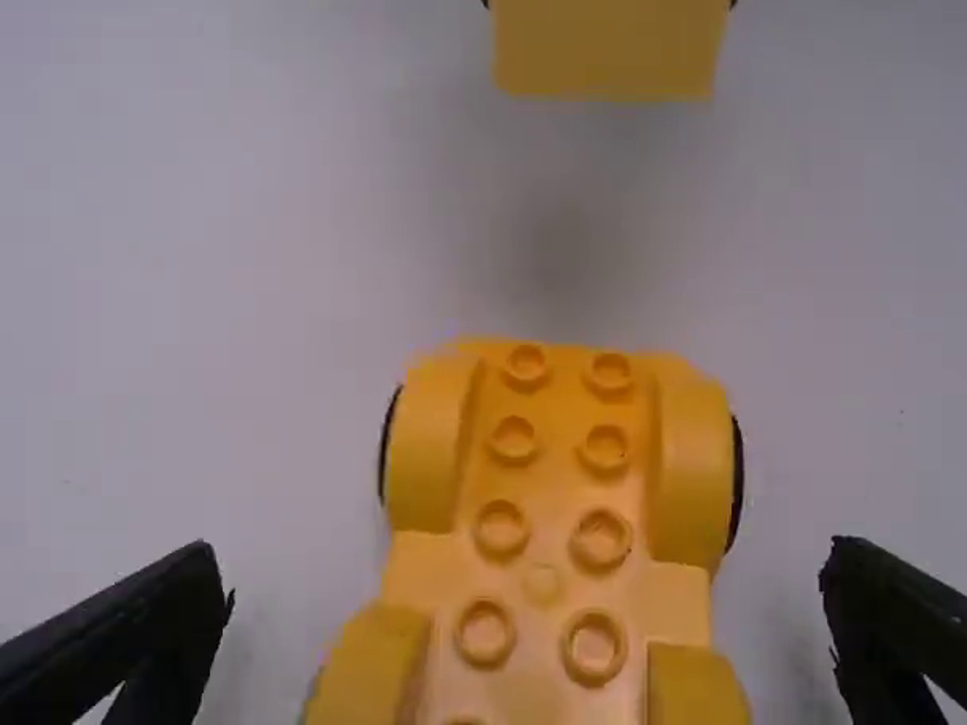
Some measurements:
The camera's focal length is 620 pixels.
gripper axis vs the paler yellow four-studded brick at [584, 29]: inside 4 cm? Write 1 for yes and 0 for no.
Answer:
0
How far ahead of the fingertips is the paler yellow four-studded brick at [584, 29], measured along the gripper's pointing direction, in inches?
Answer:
Estimated 1.2 in.
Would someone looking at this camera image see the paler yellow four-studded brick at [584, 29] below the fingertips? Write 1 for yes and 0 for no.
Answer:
0.
